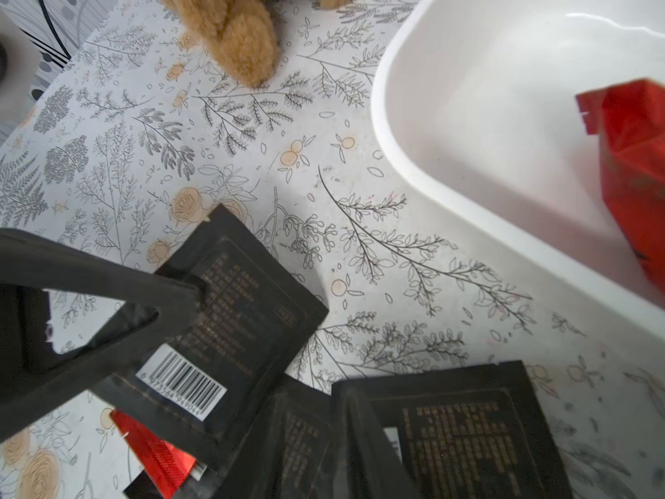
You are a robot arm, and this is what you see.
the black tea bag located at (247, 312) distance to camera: 0.13 m
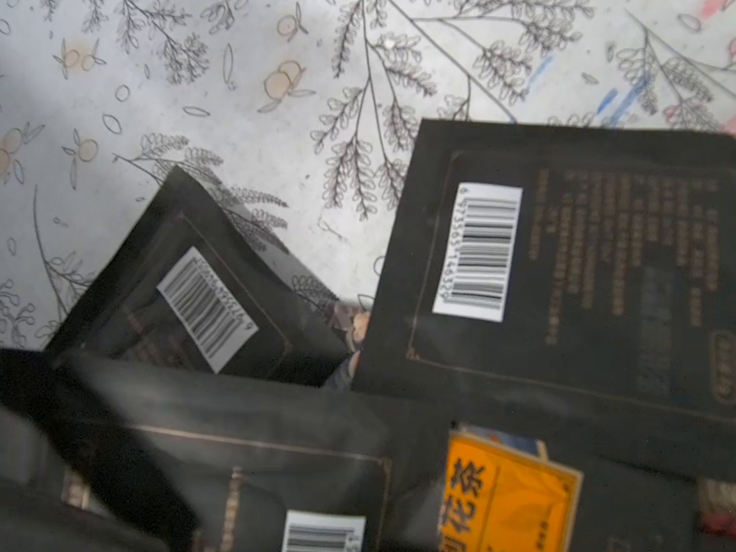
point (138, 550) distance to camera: 0.08 m
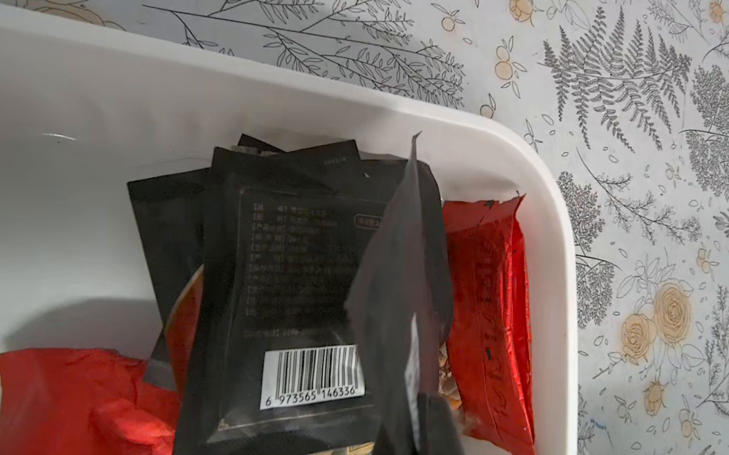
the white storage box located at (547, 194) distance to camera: 0.16 m
